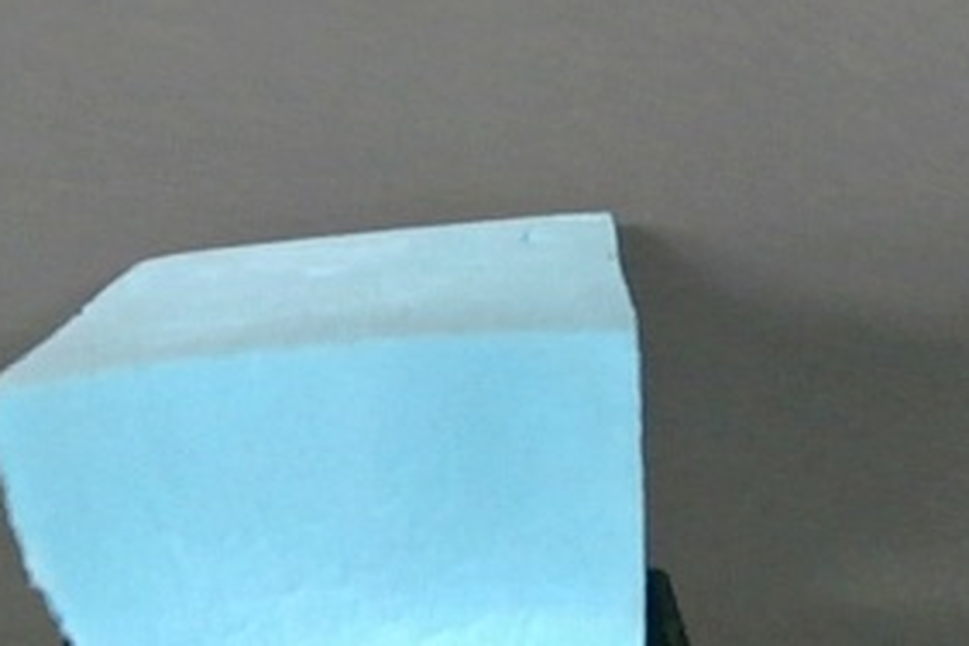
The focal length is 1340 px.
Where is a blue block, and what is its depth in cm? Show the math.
Pixel: (321, 479)
Opposite edges: (58, 618), (643, 565)
Span in pixels = √((643 − 58)² + (618 − 565)²) = 587 px
Real span ≈ 5.4 cm
Depth = focal length × real span ÷ span in pixels = 1340 × 5.4 ÷ 587 = 12.3 cm
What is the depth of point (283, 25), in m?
0.186
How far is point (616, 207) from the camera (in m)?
0.187
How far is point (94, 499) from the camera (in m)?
0.120
